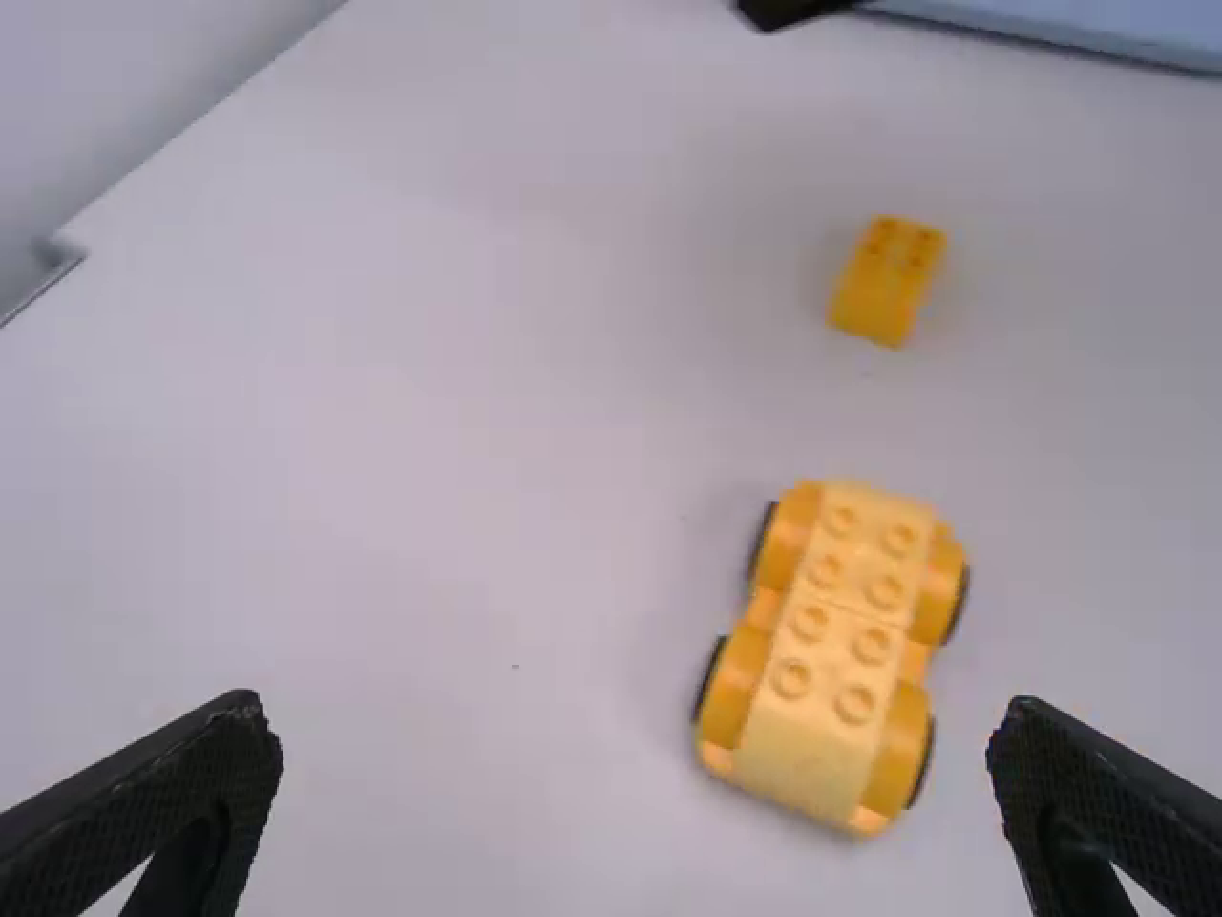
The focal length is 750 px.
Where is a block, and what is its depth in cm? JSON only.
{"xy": [888, 276], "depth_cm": 28.5}
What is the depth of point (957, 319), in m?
0.301
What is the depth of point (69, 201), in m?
0.394
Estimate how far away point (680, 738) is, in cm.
22.0
